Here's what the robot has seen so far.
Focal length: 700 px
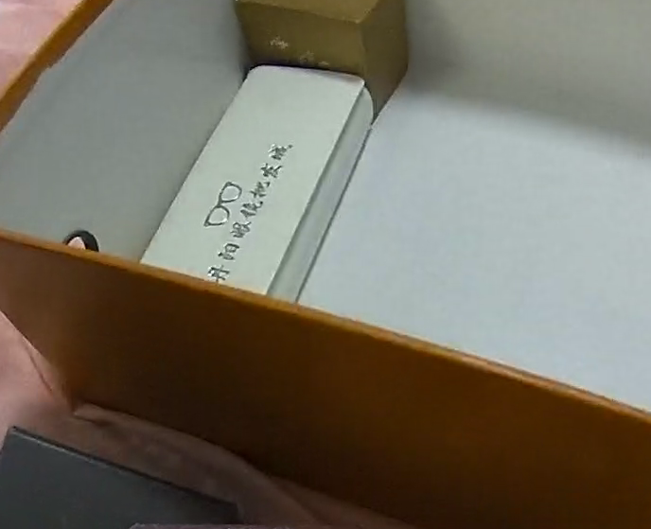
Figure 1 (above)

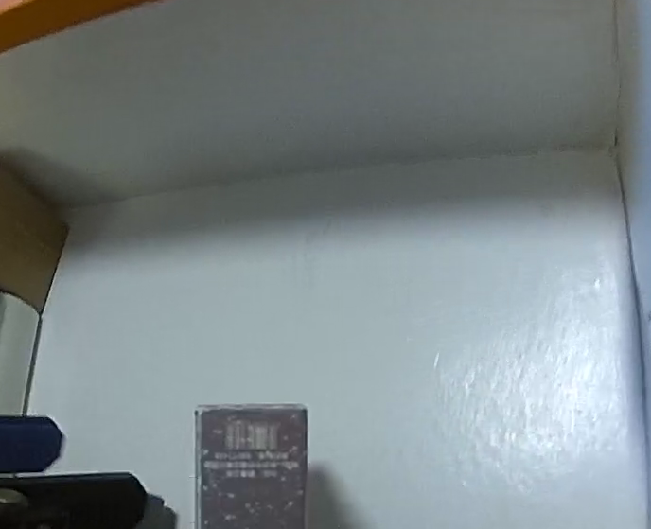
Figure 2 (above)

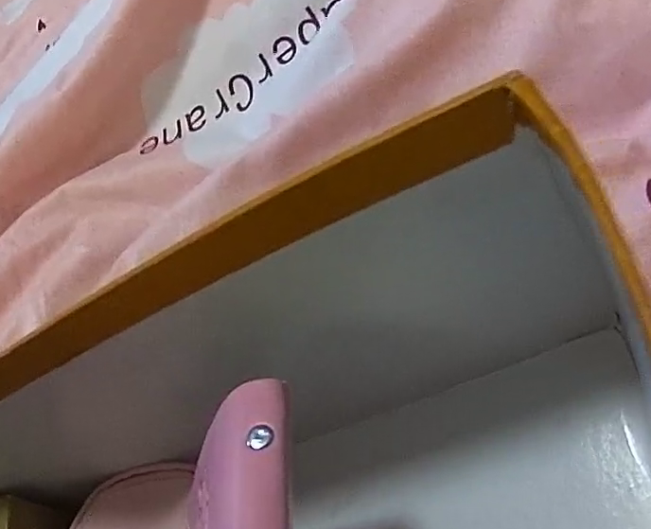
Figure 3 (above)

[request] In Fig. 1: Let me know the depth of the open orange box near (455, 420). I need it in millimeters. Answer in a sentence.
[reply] The open orange box near (455, 420) appears at a camera distance of 138 millimeters.
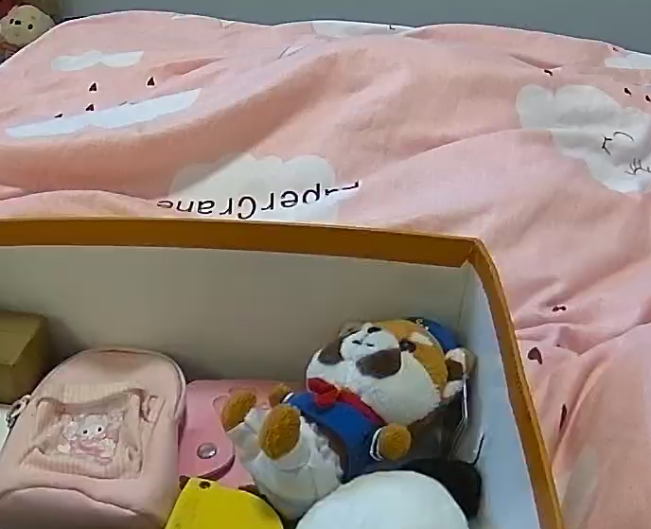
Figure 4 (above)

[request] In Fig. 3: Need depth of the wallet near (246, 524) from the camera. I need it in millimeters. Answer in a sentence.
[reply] From where the picture was taken, the wallet near (246, 524) is about 130 millimeters away.
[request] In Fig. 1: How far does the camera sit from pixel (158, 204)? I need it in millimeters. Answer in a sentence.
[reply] From the look of it, pixel (158, 204) is 273 millimeters from the camera.
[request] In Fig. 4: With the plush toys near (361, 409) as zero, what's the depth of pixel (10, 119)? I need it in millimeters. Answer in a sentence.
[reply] The distance from the camera to pixel (10, 119) minus the distance to the plush toys near (361, 409) comes out to 491 millimeters.
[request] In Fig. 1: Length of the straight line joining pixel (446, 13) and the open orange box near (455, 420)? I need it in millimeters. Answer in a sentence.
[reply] Taking depth into account, pixel (446, 13) and the open orange box near (455, 420) are 228 millimeters apart.
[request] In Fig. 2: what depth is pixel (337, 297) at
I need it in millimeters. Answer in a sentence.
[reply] From the look of it, pixel (337, 297) is 249 millimeters from the camera.
